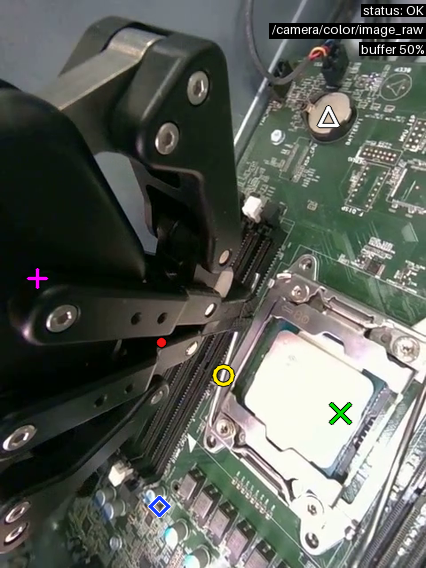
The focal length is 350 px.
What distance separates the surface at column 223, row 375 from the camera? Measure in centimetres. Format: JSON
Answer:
{"estimate_cm": 16.9}
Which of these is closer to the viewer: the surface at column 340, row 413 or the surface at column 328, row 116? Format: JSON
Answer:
{"estimate": "surface at column 340, row 413"}
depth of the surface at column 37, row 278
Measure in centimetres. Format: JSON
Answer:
{"estimate_cm": 6.1}
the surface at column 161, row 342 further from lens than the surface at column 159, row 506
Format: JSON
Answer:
{"estimate": false}
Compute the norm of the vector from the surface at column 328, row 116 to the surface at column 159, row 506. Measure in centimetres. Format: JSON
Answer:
{"estimate_cm": 20.3}
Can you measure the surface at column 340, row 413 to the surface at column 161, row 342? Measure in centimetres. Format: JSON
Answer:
{"estimate_cm": 7.3}
